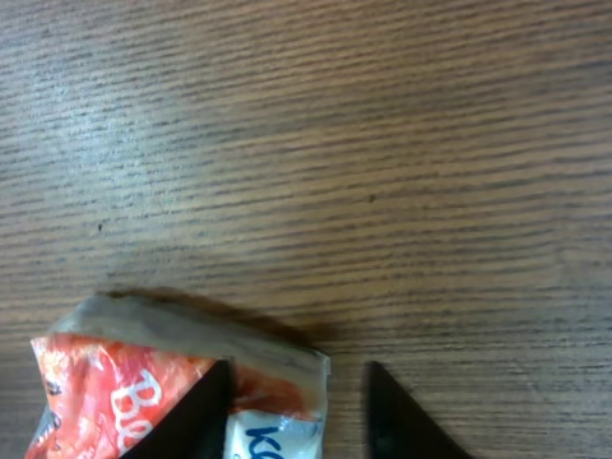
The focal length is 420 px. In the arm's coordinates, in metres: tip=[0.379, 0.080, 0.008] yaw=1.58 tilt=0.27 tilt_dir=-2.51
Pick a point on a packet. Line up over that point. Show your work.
Packet: at (128, 351)
Spot straight below the gripper: (302, 363)
Error right in the picture ≈ -0.041 m
Error up in the picture ≈ 0.004 m
Picture right, in the arm's axes = (cos(yaw), sin(yaw)) = (cos(1.58), sin(1.58)) = (-0.009, 1.000)
Picture up, in the arm's axes = (-sin(yaw), cos(yaw)) = (-1.000, -0.009)
Move = error right × picture right + error up × picture up = -0.041 × (-0.009, 1.000) + 0.004 × (-1.000, -0.009) = (-0.004, -0.041) m
Goal = tip + move = (0.379, 0.080) + (-0.004, -0.041) = (0.375, 0.039) m
Distance to move = √((-0.004)² + (-0.041)²) = 0.041 m
Lined up before the move (within 0.02 m)? 0.041 ≥ 0.02, so no
